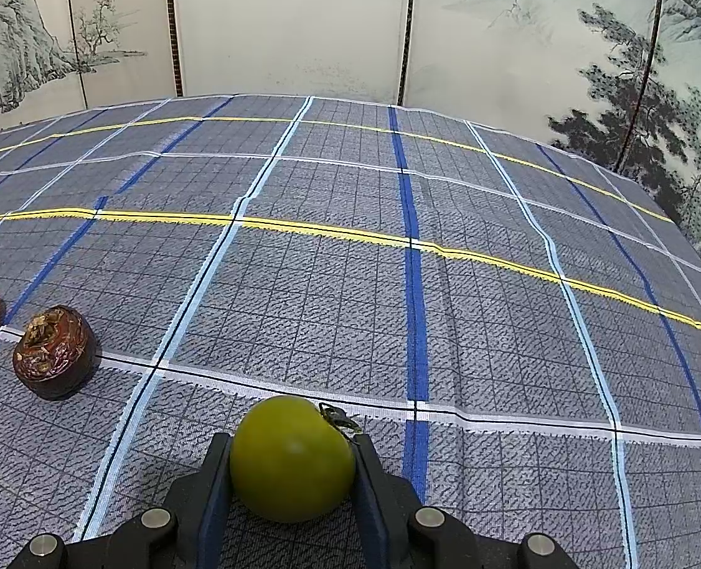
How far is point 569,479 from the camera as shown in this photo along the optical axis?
0.392 feet

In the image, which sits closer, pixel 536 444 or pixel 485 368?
pixel 536 444

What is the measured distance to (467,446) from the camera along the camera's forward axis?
12.7cm

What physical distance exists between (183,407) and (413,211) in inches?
7.33

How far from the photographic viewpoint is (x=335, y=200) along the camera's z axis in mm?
249

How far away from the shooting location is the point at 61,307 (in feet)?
0.416

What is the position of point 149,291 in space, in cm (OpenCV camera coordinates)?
(-9.7, 0.1, 16.8)

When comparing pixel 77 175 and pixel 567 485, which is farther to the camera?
pixel 77 175

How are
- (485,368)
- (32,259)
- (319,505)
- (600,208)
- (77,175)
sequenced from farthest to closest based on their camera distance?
(600,208) → (77,175) → (32,259) → (485,368) → (319,505)

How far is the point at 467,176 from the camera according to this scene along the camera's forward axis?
1.034 ft

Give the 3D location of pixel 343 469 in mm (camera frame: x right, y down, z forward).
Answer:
(-1, 47, 91)

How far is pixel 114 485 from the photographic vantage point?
9.7 centimetres

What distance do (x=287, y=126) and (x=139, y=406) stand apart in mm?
320

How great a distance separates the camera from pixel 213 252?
196 mm

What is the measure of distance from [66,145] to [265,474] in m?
0.456

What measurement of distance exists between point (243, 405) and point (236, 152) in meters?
0.240

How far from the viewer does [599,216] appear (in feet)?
1.049

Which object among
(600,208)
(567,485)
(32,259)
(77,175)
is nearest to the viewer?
(567,485)

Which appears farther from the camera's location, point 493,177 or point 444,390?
point 493,177

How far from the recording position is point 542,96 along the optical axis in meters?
0.645

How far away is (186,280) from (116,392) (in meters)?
0.070

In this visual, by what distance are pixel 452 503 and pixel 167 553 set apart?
92mm

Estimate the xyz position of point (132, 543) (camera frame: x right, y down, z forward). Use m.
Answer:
(-0.041, 0.049, 0.052)
